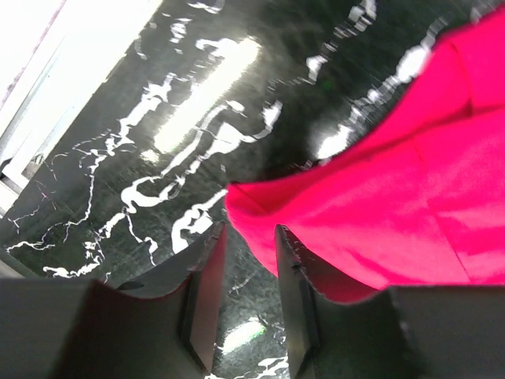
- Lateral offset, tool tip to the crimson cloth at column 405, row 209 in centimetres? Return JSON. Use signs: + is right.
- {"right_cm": 8.7}
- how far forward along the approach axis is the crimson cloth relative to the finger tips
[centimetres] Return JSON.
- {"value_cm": 2.2}
